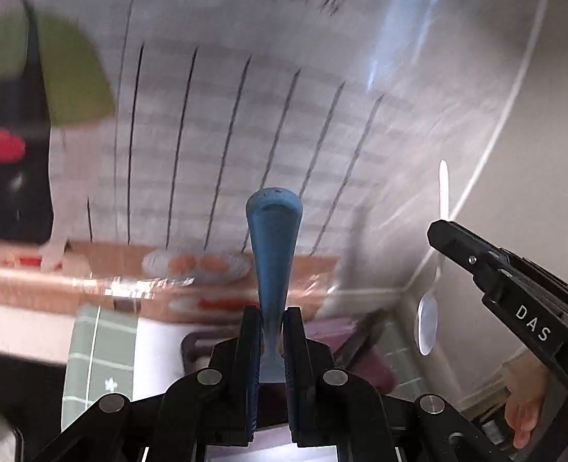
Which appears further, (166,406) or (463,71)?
(463,71)

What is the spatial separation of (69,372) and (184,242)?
19.0 cm

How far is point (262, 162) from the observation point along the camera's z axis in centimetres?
27.6

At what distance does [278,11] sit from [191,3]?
0.06m

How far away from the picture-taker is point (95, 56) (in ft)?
0.58

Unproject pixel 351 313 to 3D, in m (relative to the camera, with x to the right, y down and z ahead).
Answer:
(0.097, 0.118, 0.438)

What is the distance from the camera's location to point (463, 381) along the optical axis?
0.33 meters

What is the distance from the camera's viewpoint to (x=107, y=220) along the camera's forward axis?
0.885ft

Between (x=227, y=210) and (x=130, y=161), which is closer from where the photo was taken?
(x=130, y=161)

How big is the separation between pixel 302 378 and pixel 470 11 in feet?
1.11

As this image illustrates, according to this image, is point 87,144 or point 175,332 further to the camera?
point 175,332

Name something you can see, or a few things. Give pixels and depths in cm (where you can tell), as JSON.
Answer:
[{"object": "counter", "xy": [10, 321], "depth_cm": 27.0}, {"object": "blue utensil", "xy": [272, 243]}, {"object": "white spoon", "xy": [429, 298]}]

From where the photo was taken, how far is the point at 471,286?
0.35 meters

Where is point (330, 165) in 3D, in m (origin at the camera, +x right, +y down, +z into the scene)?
(0.045, -0.062, 0.295)

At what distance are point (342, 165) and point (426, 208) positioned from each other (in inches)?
5.63

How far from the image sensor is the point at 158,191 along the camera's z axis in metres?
0.27

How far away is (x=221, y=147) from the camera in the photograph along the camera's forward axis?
0.26 meters

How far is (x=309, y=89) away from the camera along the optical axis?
0.793 feet
